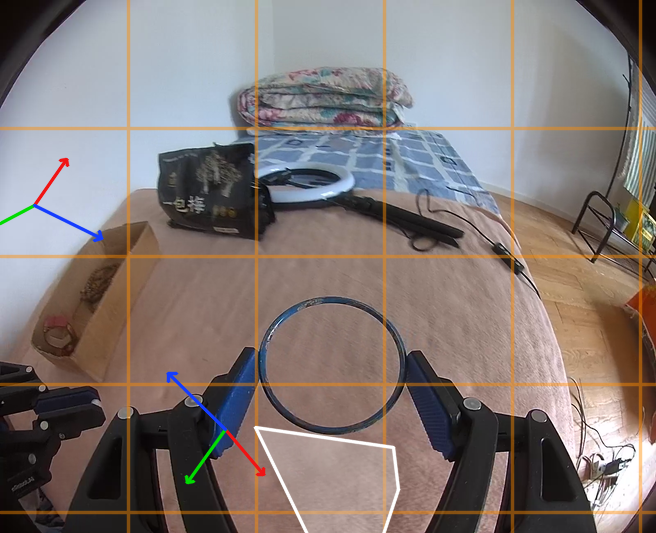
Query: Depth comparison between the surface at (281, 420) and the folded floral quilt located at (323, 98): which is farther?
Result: folded floral quilt located at (323, 98)
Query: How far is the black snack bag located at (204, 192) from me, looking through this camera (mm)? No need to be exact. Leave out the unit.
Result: 362
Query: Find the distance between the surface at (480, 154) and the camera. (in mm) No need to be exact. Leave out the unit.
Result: 1208
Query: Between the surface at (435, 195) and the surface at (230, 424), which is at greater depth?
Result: surface at (435, 195)
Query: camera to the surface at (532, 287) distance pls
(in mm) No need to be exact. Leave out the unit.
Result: 316
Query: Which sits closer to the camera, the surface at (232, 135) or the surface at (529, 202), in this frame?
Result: surface at (232, 135)
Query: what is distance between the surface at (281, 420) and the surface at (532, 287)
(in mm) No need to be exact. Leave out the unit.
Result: 411
